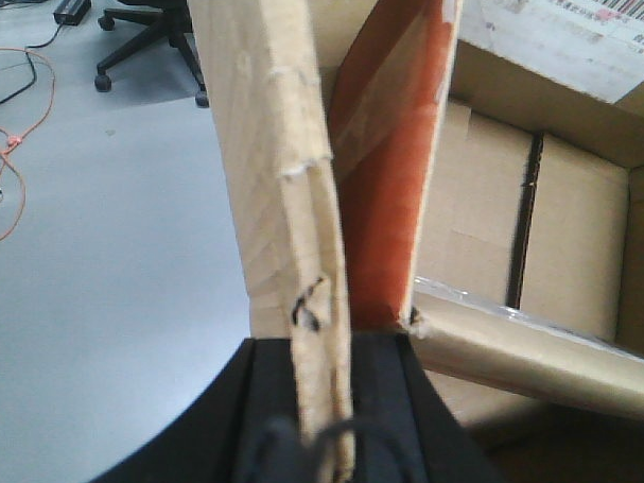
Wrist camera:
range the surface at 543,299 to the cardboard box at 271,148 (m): 0.259
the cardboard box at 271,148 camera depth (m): 0.096
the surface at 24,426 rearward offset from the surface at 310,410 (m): 1.066
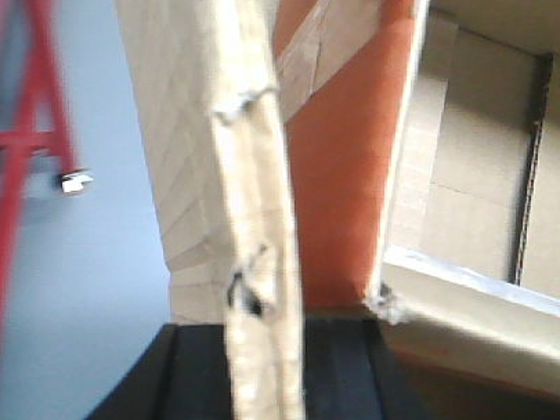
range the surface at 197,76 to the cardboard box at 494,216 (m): 0.258
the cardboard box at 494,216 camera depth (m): 0.327
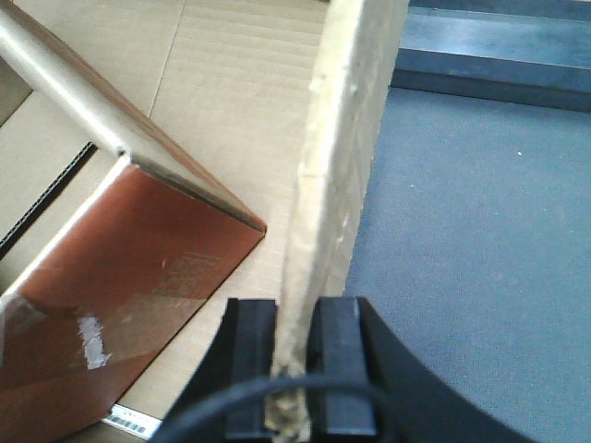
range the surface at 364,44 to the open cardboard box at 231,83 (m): 0.224
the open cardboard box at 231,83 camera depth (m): 0.319
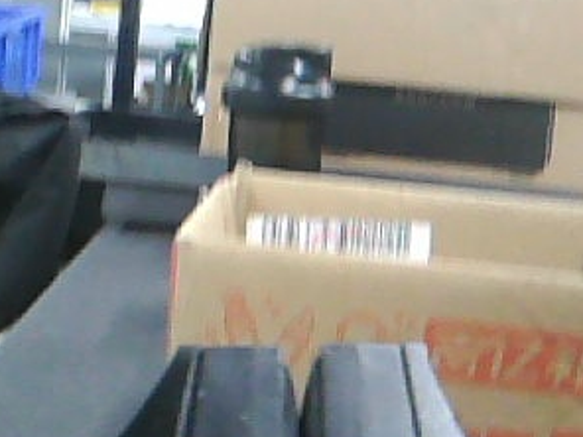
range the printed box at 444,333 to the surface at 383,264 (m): 0.032
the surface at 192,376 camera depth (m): 0.094
